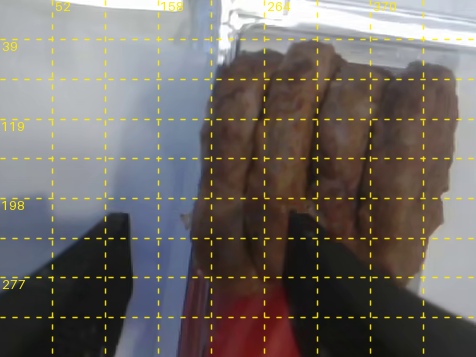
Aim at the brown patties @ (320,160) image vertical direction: Up.
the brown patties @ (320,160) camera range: 14.5 centimeters.
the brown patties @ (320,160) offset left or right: Right 3.6 centimeters.
